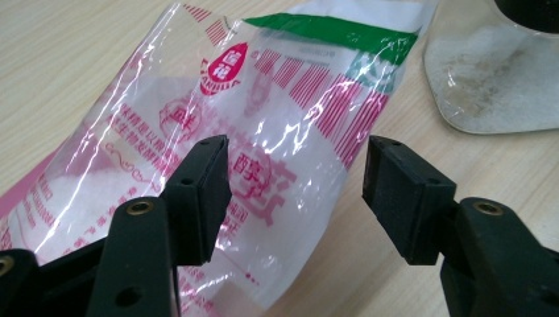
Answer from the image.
<question>How far from the camera would you say the bag seen at (264,132) is, in m? Round it. Leave out the unit.</question>
<answer>0.11</answer>
<question>As seen in the photo, which lies farther from the camera: the surface at (214,115) or the surface at (50,29)?</question>
<answer>surface at (50,29)</answer>
<question>Judging by depth only, is the surface at (201,82) nearer to the viewer than the surface at (231,201)? Yes or no?</question>
<answer>No</answer>
<question>The surface at (135,29) or the surface at (295,165), which one's closer?</question>
<answer>surface at (295,165)</answer>
<question>camera to the surface at (88,186) distance pls
I need it in m. Round it. Leave out the unit.</question>
<answer>0.11</answer>
